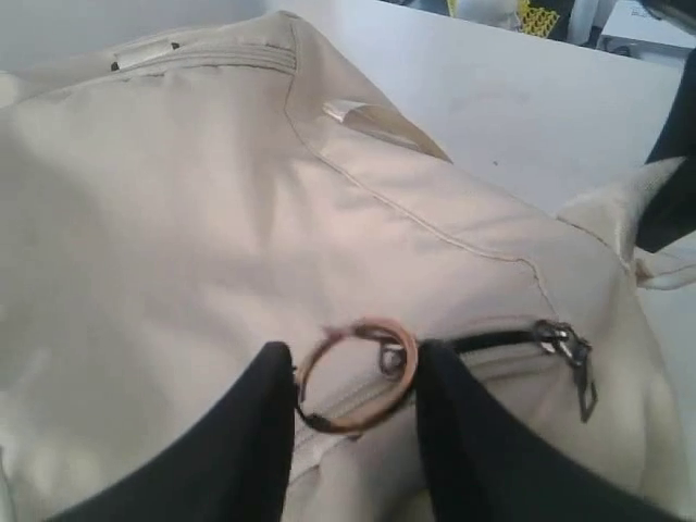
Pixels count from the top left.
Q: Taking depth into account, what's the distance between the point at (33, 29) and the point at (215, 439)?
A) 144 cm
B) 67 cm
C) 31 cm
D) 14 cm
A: B)
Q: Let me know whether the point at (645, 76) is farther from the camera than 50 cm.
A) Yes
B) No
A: A)
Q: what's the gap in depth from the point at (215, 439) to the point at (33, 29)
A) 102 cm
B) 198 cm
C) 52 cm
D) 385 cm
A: C)
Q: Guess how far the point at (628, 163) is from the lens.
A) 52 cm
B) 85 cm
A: A)
